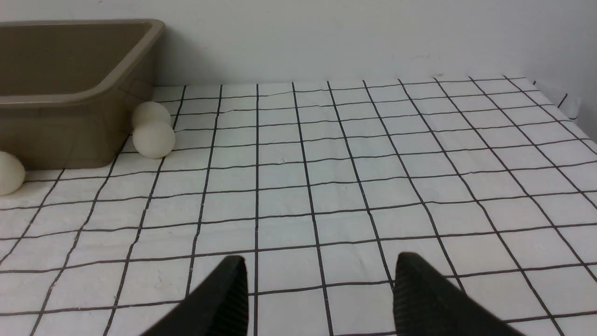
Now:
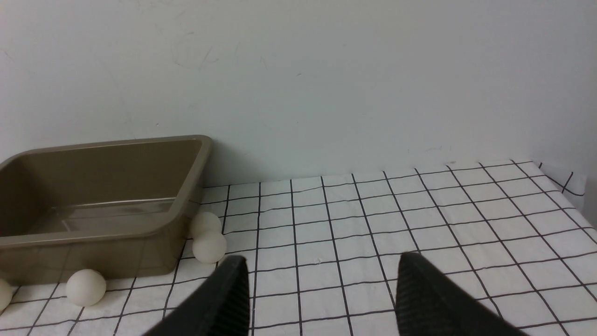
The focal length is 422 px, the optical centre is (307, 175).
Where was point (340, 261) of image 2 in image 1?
[308, 162]
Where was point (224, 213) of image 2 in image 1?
[176, 111]
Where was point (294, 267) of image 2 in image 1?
[253, 166]
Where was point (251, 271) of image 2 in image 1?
[203, 169]
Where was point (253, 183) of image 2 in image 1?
[214, 85]
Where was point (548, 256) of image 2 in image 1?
[542, 165]
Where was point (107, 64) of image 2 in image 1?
out of view
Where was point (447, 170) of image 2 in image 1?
[433, 82]
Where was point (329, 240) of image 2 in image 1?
[297, 141]
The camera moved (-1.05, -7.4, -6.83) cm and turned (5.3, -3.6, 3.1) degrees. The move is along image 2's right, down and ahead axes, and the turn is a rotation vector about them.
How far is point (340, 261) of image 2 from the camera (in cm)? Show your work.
Same point in image 1: (308, 162)
Lens distortion: small
Corrected for the turn = (308, 162) rotated by (-5.3, 3.6, -3.1) degrees = (335, 200)
Shift in y = 200 - 261 = -61 px
Pixels from centre = 200 - 175 = 25 px
Depth = (focal length * move down - pixels from centre * move ahead) / shift = (422 * (-7.4) - 25 * (-6.83)) / (-61) = (-3122.8 - (-170.75)) / (-61) = -2952.05 / (-61) = 48.4 cm
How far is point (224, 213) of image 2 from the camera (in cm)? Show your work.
Same point in image 1: (176, 111)
Lens distortion: small
Corrected for the turn = (176, 111) rotated by (-5.3, 3.6, -3.1) degrees = (203, 158)
Shift in y = 158 - 213 = -55 px
Pixels from centre = 158 - 175 = -17 px
Depth = (focal length * move down - pixels from centre * move ahead) / shift = (422 * (-7.4) - (-17) * (-6.83)) / (-55) = (-3122.8 - 116.11) / (-55) = -3238.91 / (-55) = 58.9 cm
